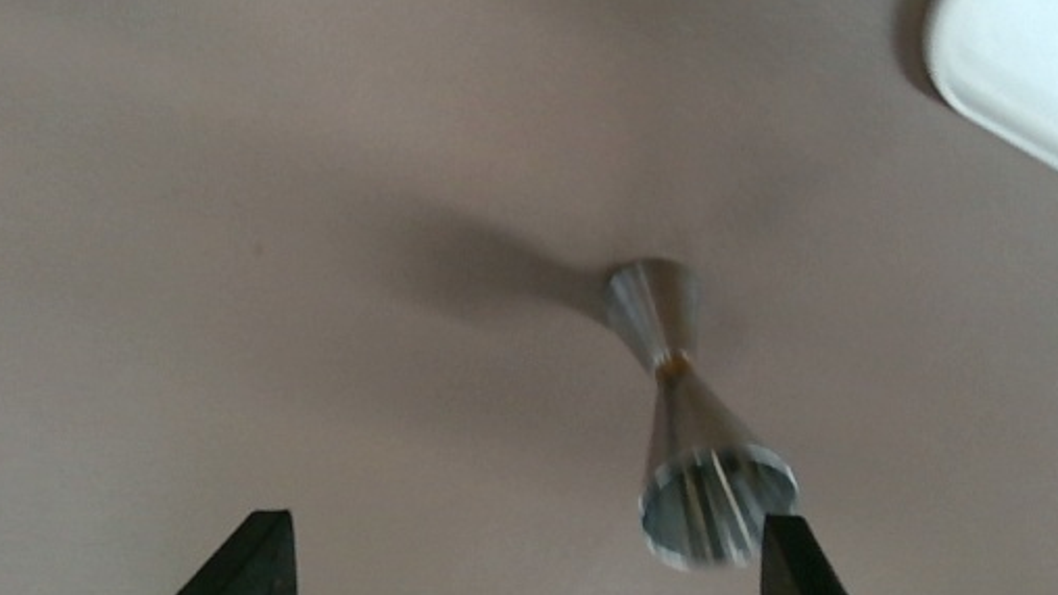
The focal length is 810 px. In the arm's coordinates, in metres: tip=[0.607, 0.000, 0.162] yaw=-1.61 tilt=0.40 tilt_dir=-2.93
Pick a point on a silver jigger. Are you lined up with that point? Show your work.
Silver jigger: at (712, 479)
Where the gripper would land: (504, 222)
Offset right in the picture ≈ 0.059 m
Offset up in the picture ≈ -0.046 m
Picture right, in the arm's axes = (cos(yaw), sin(yaw)) = (cos(-1.61), sin(-1.61)) = (-0.039, -0.999)
Picture up, in the arm's axes = (-sin(yaw), cos(yaw)) = (0.999, -0.039)
Move = offset right × picture right + offset up × picture up = 0.059 × (-0.039, -0.999) + (-0.046) × (0.999, -0.039) = (-0.048, -0.057) m
New position = tip + move = (0.607, 0.000) + (-0.048, -0.057) = (0.559, -0.057) m
Distance to move = √((-0.048)² + (-0.057)²) = 0.075 m
Lined up (within 0.02 m)? 0.075 ≥ 0.02, so no
